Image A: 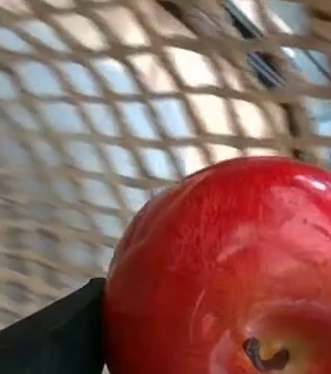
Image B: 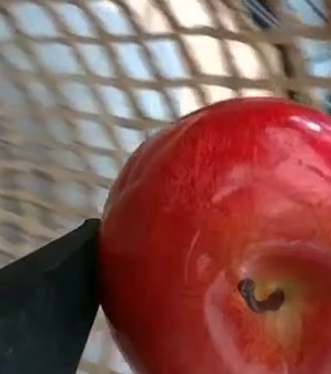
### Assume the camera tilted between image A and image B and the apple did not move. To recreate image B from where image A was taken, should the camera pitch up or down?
down

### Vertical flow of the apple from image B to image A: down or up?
down

